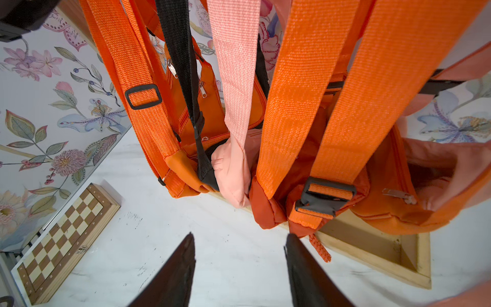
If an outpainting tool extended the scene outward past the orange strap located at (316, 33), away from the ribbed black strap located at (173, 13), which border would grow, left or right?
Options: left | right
right
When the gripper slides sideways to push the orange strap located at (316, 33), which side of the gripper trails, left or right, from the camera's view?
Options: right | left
left
